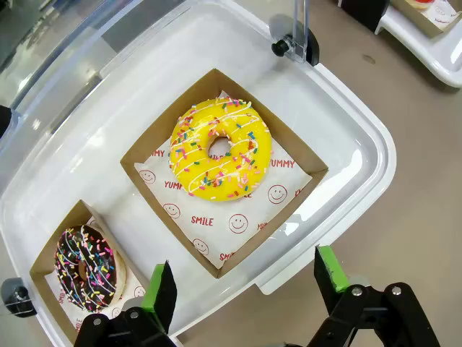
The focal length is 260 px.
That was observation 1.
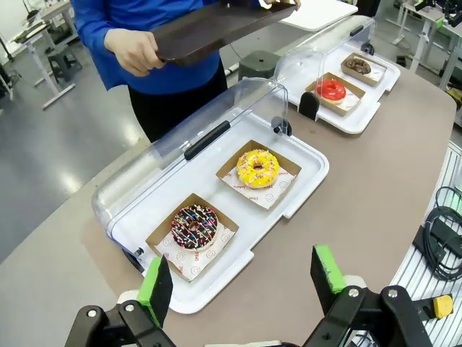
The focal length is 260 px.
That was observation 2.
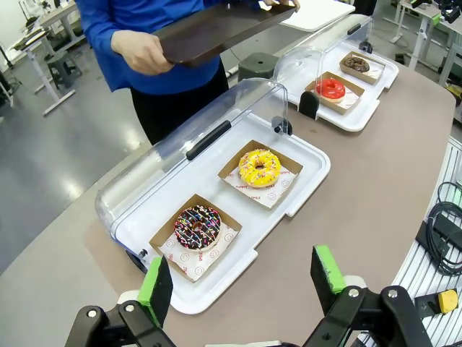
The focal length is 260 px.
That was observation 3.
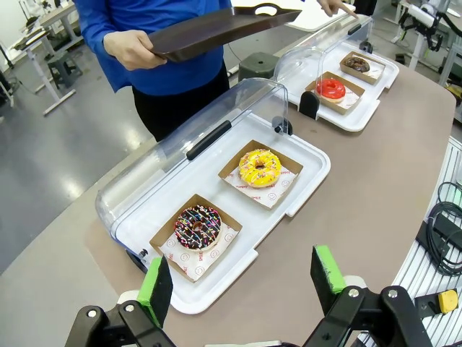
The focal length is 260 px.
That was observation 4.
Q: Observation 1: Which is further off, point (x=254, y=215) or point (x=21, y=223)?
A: point (x=21, y=223)
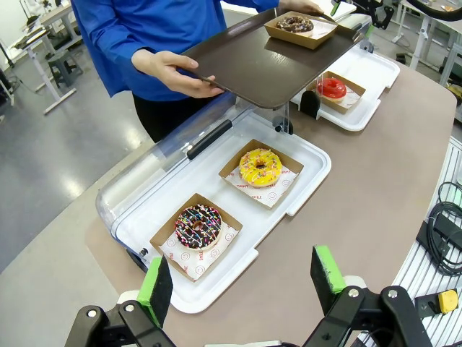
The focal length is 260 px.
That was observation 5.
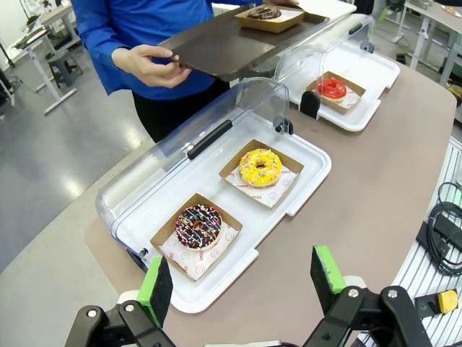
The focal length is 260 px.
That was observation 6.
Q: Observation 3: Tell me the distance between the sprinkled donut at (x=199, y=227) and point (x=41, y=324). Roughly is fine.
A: ~515 mm
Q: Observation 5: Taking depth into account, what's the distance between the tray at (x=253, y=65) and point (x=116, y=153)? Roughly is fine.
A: ~1765 mm
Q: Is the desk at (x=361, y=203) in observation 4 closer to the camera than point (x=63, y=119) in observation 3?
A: yes
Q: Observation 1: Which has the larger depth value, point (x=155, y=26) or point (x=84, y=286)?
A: point (x=155, y=26)
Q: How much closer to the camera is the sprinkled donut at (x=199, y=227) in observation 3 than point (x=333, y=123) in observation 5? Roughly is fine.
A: 163 mm
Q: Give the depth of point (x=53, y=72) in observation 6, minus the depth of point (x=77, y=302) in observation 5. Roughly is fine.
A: 1410 mm
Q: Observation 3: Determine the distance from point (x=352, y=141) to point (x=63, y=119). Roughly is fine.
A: ~2798 mm
